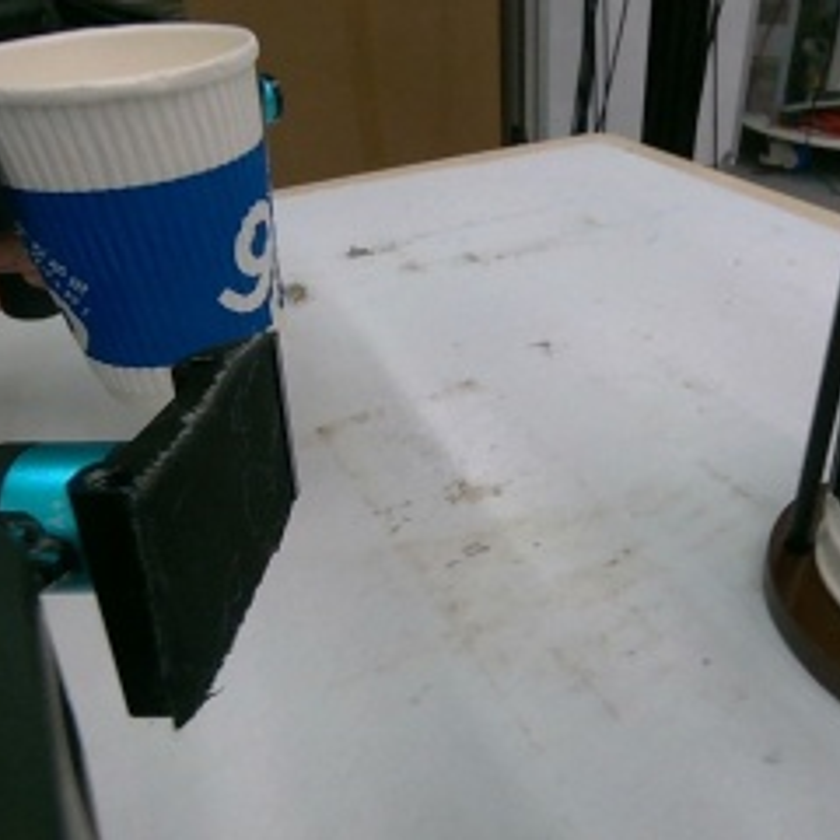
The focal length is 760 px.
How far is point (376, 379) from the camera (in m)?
0.353
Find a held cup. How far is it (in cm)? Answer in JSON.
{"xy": [138, 194], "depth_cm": 17.7}
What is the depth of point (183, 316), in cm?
19.9
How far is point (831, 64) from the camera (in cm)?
308.5
